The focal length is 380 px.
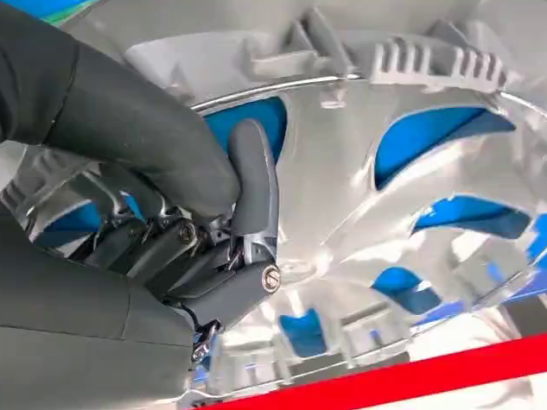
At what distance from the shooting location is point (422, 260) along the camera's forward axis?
1.005ft

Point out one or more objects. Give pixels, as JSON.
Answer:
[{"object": "wheel cover", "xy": [430, 186]}]

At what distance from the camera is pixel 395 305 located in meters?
0.35

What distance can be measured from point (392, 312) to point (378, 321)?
0.01m

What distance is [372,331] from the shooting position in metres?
0.36

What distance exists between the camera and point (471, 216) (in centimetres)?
28.1

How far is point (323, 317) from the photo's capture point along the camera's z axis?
0.35 m

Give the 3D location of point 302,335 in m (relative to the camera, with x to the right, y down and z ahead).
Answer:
(0.028, 0.130, 0.374)

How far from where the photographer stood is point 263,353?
363 mm

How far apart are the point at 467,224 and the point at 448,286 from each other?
0.202 ft

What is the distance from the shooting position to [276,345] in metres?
0.37

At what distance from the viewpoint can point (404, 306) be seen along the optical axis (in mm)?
350

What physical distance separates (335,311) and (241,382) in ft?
0.37

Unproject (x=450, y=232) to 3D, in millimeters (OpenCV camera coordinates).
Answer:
(132, 21, 290)

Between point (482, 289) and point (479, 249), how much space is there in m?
0.03
